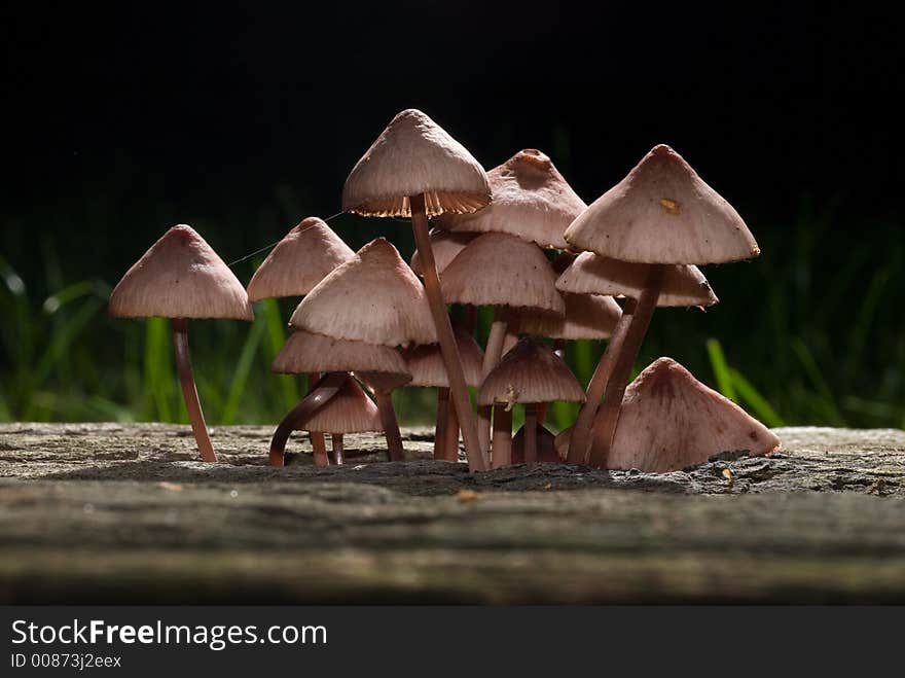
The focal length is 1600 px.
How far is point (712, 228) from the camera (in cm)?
32.1
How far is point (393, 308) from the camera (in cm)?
33.7
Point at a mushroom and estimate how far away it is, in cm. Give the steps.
Location: (420, 195)
Endpoints: (401, 112), (478, 470)
Span in pixels = sqrt((478 - 401)^2 + (470 - 112)^2) = 366 px
Actual span: about 7.7 cm
Distance = focal length * actual span / span in pixels = 1600 * 7.7 / 366 = 33.7 cm
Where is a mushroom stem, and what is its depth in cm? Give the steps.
Location: (445, 335)
Endpoints: (412, 195), (478, 469)
Span in pixels = sqrt((478 - 412)^2 + (469 - 195)^2) = 282 px
Actual span: about 6.0 cm
Distance = focal length * actual span / span in pixels = 1600 * 6.0 / 282 = 34.0 cm
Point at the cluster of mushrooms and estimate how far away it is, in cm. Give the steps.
Location: (470, 270)
Endpoints: (115, 290), (707, 306)
Span in pixels = sqrt((707 - 115)^2 + (306 - 290)^2) = 592 px
Actual span: about 12.9 cm
Distance = focal length * actual span / span in pixels = 1600 * 12.9 / 592 = 34.9 cm
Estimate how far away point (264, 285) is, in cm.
36.2
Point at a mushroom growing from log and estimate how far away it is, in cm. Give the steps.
Location: (183, 298)
Endpoints: (171, 228), (208, 461)
Span in pixels = sqrt((208 - 171)^2 + (461 - 228)^2) = 236 px
Actual span: about 5.2 cm
Distance = focal length * actual span / span in pixels = 1600 * 5.2 / 236 = 35.3 cm
